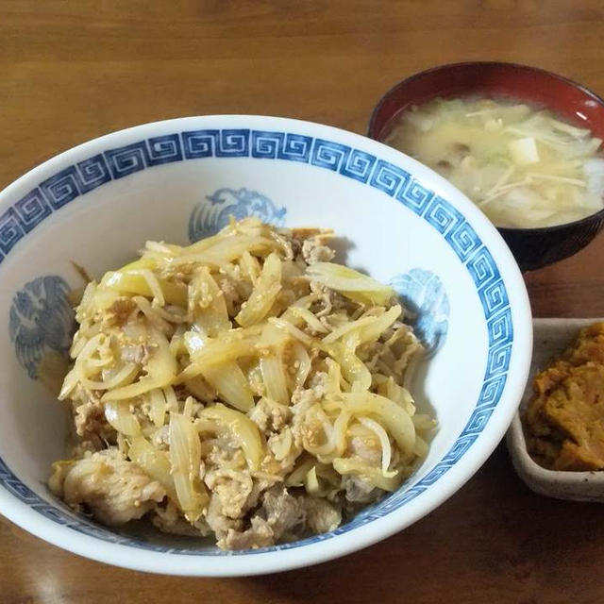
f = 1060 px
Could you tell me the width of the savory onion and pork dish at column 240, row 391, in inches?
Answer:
That'd be about 5.0 inches.
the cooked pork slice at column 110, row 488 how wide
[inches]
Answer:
It measures about 1.4 inches.
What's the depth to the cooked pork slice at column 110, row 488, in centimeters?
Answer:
36.7 centimeters.
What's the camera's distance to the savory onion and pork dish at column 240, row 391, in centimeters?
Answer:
Close to 39.3 centimeters.
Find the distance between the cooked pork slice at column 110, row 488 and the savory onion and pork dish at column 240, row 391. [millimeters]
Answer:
They're about 59 millimeters apart.
